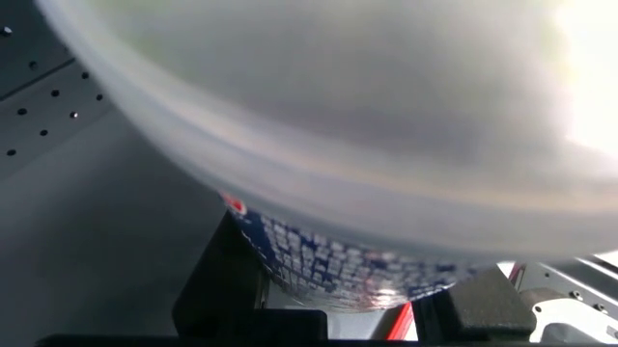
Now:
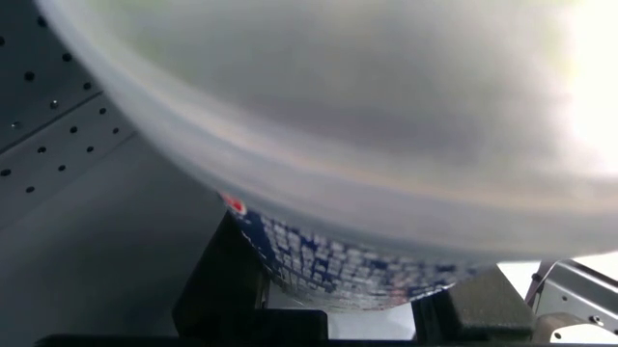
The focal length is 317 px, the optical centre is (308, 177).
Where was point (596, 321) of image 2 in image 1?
[576, 296]
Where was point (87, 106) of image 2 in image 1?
[69, 69]
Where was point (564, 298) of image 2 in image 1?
[546, 274]
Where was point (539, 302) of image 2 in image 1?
[522, 278]
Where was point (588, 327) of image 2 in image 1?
[568, 301]
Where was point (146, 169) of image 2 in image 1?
[130, 137]
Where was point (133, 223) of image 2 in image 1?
[117, 188]
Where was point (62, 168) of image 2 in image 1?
[44, 133]
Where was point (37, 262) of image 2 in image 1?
[18, 224]
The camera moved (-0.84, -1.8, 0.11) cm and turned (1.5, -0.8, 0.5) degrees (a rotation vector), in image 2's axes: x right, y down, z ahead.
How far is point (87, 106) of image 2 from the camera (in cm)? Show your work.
Match in image 1: (69, 69)
Lens distortion: small
Corrected for the turn = (69, 69) rotated by (-1.5, 0.8, -0.5) degrees = (77, 81)
Disparity in y = 81 − 106 = -25 px
Pixels from centre = 81 − 177 = -96 px
Depth = (focal length × move down − pixels from centre × move ahead) ÷ disparity = (317 × (-1.8) − (-96) × 0.11) ÷ (-25) = (-570.6 − (-10.56)) ÷ (-25) = -560.04 ÷ (-25) = 22.4 cm
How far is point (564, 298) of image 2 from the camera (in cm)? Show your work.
Match in image 1: (546, 274)
Lens distortion: small
Corrected for the turn = (546, 274) rotated by (-1.5, 0.8, -0.5) degrees = (556, 282)
Disparity in y = 282 − 298 = -16 px
Pixels from centre = 282 − 177 = 105 px
Depth = (focal length × move down − pixels from centre × move ahead) ÷ disparity = (317 × (-1.8) − 105 × 0.11) ÷ (-16) = (-570.6 − 11.55) ÷ (-16) = -582.15 ÷ (-16) = 36.4 cm
